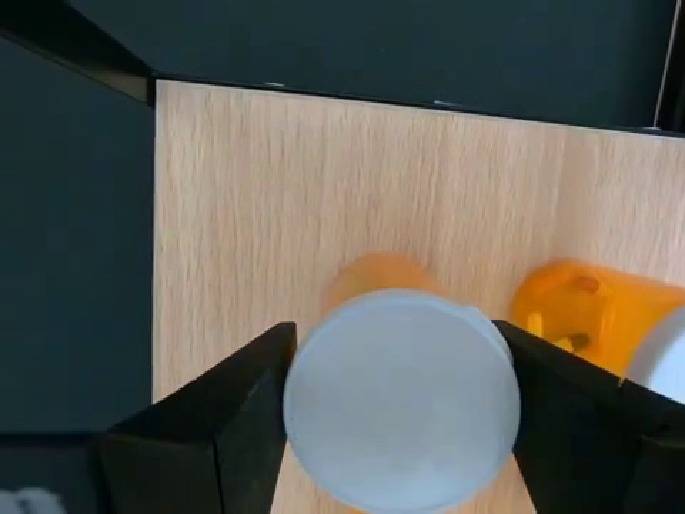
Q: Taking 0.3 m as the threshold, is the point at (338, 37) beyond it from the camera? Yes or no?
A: No
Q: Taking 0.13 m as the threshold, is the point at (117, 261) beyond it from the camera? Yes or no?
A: Yes
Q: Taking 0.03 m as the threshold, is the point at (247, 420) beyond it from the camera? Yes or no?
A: Yes
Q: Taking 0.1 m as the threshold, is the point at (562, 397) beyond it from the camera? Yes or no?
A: No
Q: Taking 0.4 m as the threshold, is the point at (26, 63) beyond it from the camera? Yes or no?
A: No
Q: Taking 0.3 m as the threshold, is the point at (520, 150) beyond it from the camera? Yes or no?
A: No
